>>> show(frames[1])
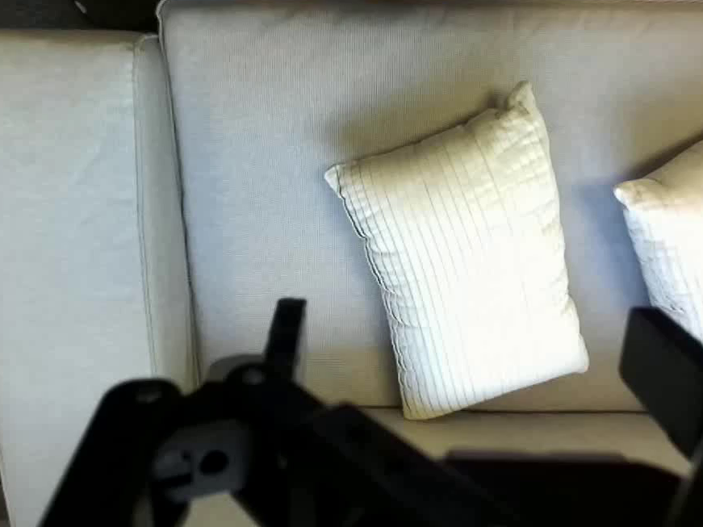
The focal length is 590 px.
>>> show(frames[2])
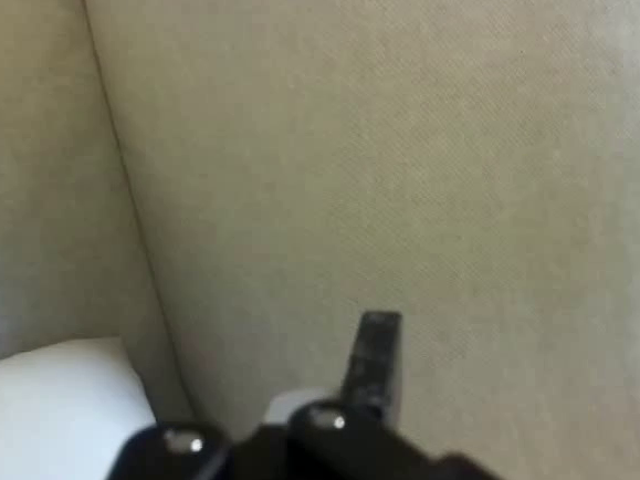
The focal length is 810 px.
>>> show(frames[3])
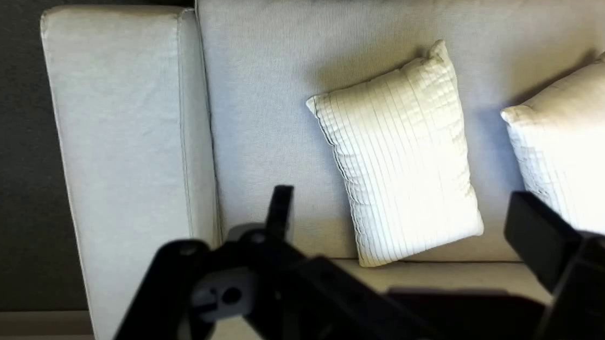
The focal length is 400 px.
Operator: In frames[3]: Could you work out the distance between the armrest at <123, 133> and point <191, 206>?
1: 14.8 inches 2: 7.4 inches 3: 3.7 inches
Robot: 2
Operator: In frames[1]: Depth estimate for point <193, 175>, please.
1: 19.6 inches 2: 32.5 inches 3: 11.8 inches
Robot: 2
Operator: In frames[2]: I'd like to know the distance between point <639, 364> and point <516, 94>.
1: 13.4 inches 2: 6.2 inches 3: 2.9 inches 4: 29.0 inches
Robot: 2
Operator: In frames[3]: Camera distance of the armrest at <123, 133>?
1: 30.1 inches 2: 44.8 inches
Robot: 1
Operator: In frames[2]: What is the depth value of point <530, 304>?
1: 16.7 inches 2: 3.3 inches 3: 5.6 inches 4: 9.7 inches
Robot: 1
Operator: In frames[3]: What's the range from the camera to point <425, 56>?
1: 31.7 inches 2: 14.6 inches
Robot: 1
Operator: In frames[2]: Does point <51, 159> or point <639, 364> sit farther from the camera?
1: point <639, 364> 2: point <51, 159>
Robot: 2
